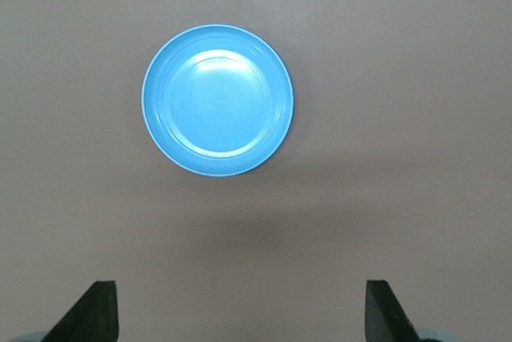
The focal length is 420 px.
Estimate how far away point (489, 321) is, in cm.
60.4
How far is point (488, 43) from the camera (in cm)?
55.5
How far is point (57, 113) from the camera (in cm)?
57.5
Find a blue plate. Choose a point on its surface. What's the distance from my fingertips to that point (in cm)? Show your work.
Where the fingertips would meet: pixel (243, 289), depth ≈ 16.4 cm
Blue plate: pixel (216, 97), depth ≈ 56.1 cm
Forward = object depth - fingertip depth = 56.1 - 16.4 = 39.7 cm
Right of the fingertips ≈ -6.0 cm
Down from the fingertips ≈ -10.6 cm
Distance = √(forward² + right² + down²) = √(39.7² + (-6.0)² + (-10.6)²) = 41.5 cm
